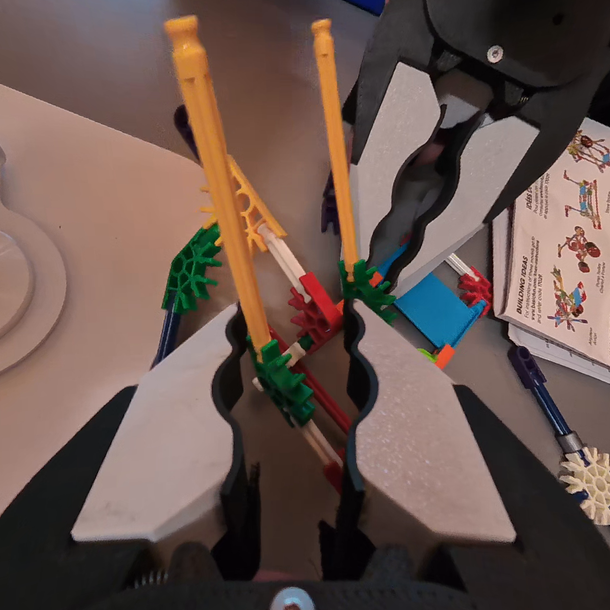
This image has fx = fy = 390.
1. Find the depth of pixel x=269, y=71. Tell me briefly.
Looks like 27.8 centimeters.
2. Compute the norm of the vector from pixel x=54, y=385 to pixel x=41, y=225. Answer in a sentence.
It's about 7.8 centimeters.
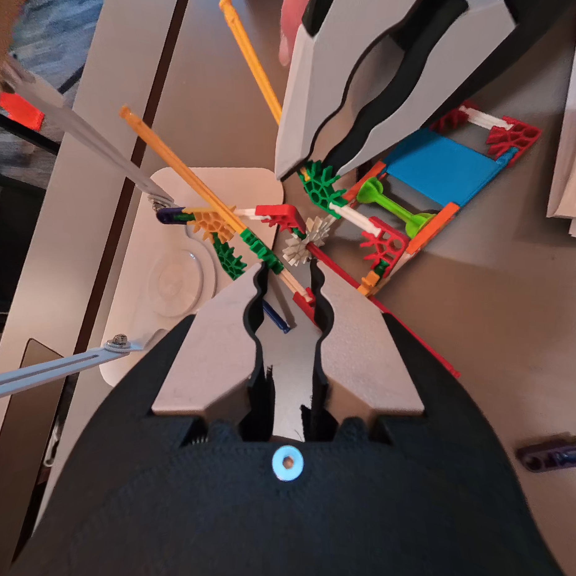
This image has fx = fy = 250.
3. Find the depth of pixel x=299, y=229. Tell me briefly.
Looks like 14.5 centimeters.
4. Compute the norm of the vector from pixel x=299, y=229 to pixel x=6, y=197. Answer in a sentence.
It's about 130.4 centimeters.
